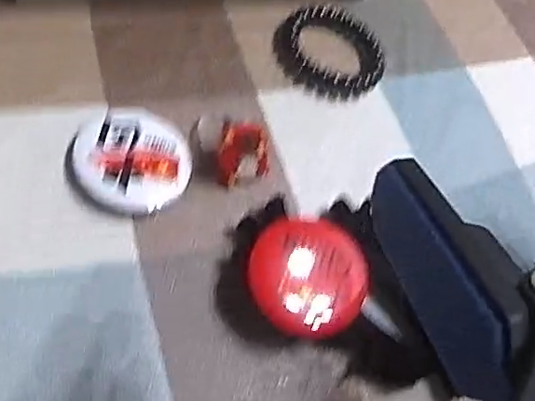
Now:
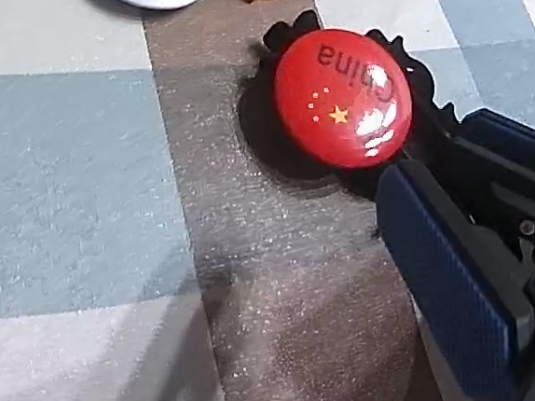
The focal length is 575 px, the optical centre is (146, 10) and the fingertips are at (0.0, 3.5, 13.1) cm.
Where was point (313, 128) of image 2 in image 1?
[280, 303]
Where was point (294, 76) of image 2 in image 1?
[264, 259]
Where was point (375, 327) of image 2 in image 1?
out of view
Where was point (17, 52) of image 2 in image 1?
[26, 253]
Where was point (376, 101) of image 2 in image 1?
[335, 276]
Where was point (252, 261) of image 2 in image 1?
out of view
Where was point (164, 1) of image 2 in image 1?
[146, 204]
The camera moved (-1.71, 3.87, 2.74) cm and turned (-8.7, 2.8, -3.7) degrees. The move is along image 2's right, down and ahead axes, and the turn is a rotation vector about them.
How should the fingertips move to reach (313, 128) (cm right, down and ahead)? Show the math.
Same point in image 1: (280, 303)
Lens distortion: large, but it mostly cancels out here
Corrected for the turn = (280, 303) rotated by (8.7, -2.8, 3.7) degrees = (228, 205)
Disparity in x = 228 - 313 = -85 px
Pixels from centre = 228 - 146 = 82 px
Depth = (focal length * move right - pixels from centre * move ahead) / disparity = (575 * (-1.71) - 82 * 2.74) / (-85) = (-983.25 - 224.68) / (-85) = -1207.93 / (-85) = 14.2 cm
Right of the camera: about 4.3 cm
Down from the camera: about 3.1 cm
From the fingertips = (right, down, depth) - fingertips = (4.3, 3.1, 14.2) - (0.0, 3.5, 13.1) = (4.3, -0.4, 1.1) cm
Is that point where the fingertips would close? maybe
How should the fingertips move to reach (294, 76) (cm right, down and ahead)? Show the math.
Same point in image 1: (264, 259)
Lens distortion: too large to triangulate
Estimated depth: about 15.3 cm
Right of the camera = (x - centre x) * depth / focal length = (294 - 146) * 15.3 / 575 = 3.9 cm
Down from the camera = (y - centre y) * depth / focal length = (76 - 10) * 15.3 / 575 = 1.8 cm
From the fingertips = (right, down, depth) - fingertips = (3.9, 1.8, 15.3) - (0.0, 3.5, 13.1) = (3.9, -1.7, 2.2) cm
Is that point where the fingertips would close? no
